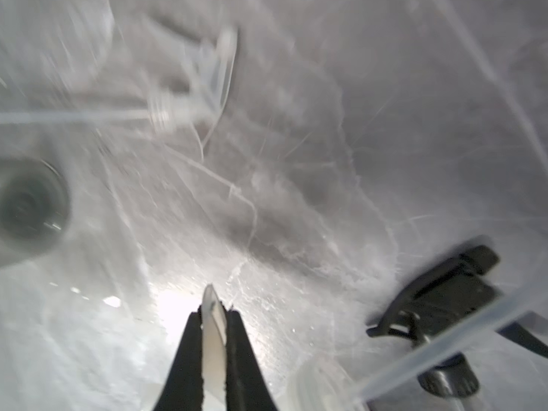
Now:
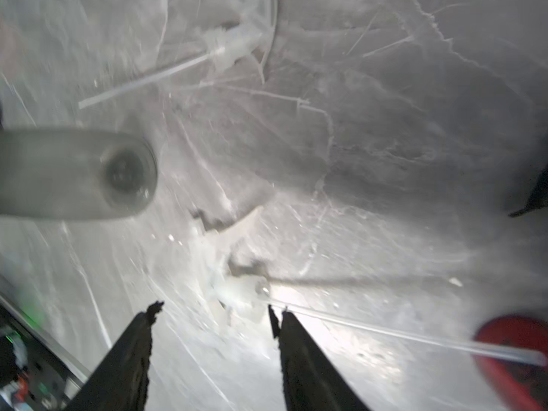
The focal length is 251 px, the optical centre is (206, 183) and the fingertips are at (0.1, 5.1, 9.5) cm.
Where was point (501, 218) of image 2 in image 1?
[361, 331]
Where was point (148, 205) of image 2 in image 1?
[52, 248]
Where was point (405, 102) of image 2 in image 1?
[317, 218]
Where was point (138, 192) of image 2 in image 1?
[41, 234]
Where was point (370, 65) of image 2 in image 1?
[297, 175]
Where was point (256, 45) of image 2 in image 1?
[202, 120]
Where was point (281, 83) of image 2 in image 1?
[219, 163]
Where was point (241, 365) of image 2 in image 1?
out of view
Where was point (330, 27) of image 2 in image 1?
[272, 126]
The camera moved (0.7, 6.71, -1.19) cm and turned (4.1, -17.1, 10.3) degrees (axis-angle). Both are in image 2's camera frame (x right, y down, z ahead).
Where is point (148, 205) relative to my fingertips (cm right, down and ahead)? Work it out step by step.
In image 1: (52, 248)
Lens distortion: small
Corrected for the turn = (52, 248) rotated by (-4.1, 17.1, -10.3) degrees = (152, 277)
Shift in y = 277 − 205 = 72 px
Pixels from centre = 277 − 183 = 94 px
Depth = (focal length × move down − pixels from centre × move ahead) ÷ shift = (251 × 6.71 − 94 × (-1.19)) ÷ 72 = (1684.21 − (-111.86)) ÷ 72 = 1796.07 ÷ 72 = 24.9 cm
Right of the camera ≈ -5.7 cm
Down from the camera ≈ 2.0 cm
From the fingertips = (right, down, depth) − fingertips = (-5.7, 2.0, 24.9) − (0.1, 5.1, 9.5) = (-5.8, -3.1, 15.4) cm
If I closed now, would that point be between the fingertips? no
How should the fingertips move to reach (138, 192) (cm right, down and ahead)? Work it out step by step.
In image 1: (41, 234)
Lens distortion: small
Corrected for the turn = (41, 234) rotated by (-4.1, 17.1, -10.3) degrees = (142, 265)
Shift in y = 265 − 192 = 73 px
Pixels from centre = 265 − 183 = 82 px
Depth = (focal length × move down − pixels from centre × move ahead) ÷ shift = (251 × 6.71 − 82 × (-1.19)) ÷ 73 = (1684.21 − (-97.58)) ÷ 73 = 1781.79 ÷ 73 = 24.4 cm
Right of the camera = (x − centre x) × depth ÷ focal length = (138 − 206) × 24.4 ÷ 251 = -6.6 cm
Down from the camera = (y − centre y) × depth ÷ focal length = (192 − 183) × 24.4 ÷ 251 = 0.9 cm
From the fingertips = (right, down, depth) − fingertips = (-6.6, 0.9, 24.4) − (0.1, 5.1, 9.5) = (-6.7, -4.2, 14.9) cm
If I closed now, would that point be between the fingertips? no
